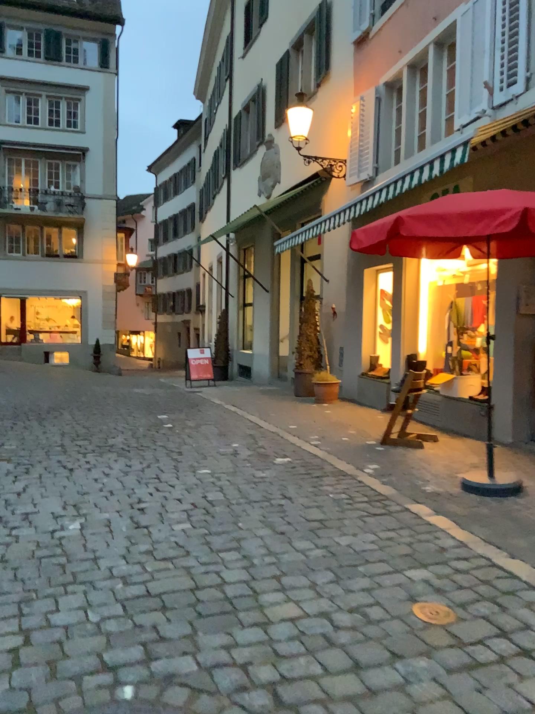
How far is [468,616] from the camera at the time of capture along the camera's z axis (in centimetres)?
258

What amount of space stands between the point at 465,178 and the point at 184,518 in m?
3.06

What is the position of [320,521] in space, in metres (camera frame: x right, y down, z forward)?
(0.34, 1.09, 3.74)

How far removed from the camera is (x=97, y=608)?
2.50 m

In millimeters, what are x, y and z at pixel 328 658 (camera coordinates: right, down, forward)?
(234, 1158, 2215)

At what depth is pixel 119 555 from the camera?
308cm

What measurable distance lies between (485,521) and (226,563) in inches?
68.5

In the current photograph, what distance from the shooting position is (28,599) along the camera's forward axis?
2.57 meters

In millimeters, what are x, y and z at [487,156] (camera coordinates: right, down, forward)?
(1522, -1326, 4062)

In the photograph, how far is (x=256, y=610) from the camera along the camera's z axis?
2.53 meters

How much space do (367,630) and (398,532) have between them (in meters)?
1.20

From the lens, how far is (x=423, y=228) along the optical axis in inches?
149

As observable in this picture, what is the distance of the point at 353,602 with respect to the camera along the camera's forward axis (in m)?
2.65

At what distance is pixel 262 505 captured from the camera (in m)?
4.06

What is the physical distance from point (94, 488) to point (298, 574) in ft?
6.56

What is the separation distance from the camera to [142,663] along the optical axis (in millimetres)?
2113
